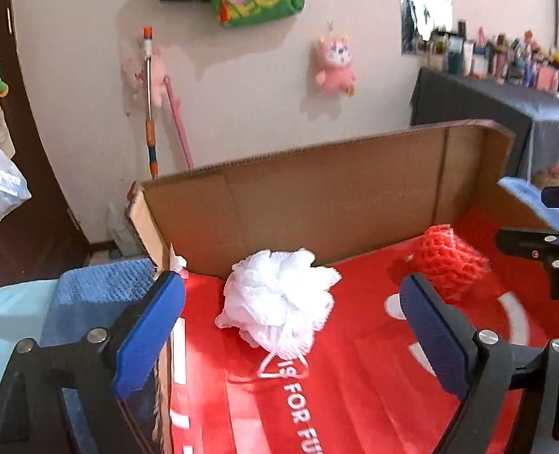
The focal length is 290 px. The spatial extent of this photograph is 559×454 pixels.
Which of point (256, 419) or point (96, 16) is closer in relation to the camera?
point (256, 419)

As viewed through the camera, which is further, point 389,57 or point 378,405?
point 389,57

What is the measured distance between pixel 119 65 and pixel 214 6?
468mm

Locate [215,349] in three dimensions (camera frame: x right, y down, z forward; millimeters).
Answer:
(-52, 101, 218)

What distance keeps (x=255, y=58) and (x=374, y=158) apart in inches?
37.68

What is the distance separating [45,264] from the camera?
999 millimetres

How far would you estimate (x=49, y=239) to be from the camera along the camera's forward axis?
1.05m

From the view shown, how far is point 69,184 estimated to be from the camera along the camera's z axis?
1.19 metres

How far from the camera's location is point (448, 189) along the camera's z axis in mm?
279

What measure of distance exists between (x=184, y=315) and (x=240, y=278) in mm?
61

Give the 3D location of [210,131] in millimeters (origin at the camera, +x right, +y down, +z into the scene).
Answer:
(-292, -391, 1137)

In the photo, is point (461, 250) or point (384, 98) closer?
point (461, 250)

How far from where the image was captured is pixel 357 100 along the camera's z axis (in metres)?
1.14

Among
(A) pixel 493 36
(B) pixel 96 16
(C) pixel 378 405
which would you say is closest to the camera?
(C) pixel 378 405

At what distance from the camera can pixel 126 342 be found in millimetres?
70

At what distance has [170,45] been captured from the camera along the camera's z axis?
2.903ft

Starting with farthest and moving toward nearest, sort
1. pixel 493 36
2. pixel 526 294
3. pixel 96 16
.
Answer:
1. pixel 493 36
2. pixel 96 16
3. pixel 526 294

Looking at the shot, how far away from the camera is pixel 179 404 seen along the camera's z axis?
0.17m

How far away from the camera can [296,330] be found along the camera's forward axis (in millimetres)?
216

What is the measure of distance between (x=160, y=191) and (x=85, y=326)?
192mm

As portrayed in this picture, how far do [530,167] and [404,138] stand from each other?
779 mm

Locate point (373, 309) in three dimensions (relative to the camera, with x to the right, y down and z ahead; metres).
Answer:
(0.086, 0.078, 0.253)

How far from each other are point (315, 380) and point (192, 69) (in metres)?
1.10
